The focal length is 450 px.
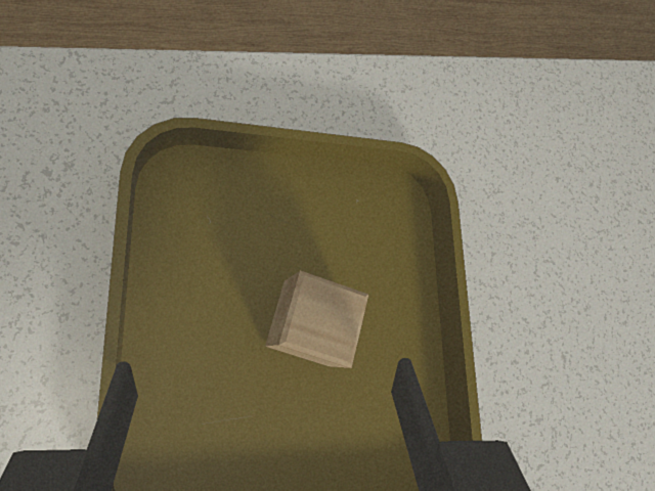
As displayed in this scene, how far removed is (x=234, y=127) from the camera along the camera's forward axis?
137 mm

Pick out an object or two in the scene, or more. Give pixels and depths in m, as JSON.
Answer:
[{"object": "tray", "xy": [223, 288], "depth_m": 0.136}, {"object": "cube", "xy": [317, 320], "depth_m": 0.121}]

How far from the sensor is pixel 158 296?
0.129 m

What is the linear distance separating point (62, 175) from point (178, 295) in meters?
0.052

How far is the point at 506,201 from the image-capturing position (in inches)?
7.23

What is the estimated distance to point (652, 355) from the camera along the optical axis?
0.620ft

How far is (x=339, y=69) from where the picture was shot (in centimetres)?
17.3

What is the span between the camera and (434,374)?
15.3 cm

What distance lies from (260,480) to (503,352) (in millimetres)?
96

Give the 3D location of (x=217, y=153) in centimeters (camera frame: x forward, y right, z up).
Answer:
(14.5, -3.7, 3.1)

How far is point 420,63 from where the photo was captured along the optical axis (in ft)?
0.611

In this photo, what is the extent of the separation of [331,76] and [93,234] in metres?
0.104

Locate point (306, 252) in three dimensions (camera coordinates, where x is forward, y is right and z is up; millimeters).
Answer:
(148, -7, -2)

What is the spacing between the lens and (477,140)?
0.186 meters

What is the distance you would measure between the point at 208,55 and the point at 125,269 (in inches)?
3.32

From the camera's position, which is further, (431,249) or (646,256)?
(646,256)

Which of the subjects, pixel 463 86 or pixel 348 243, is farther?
pixel 463 86
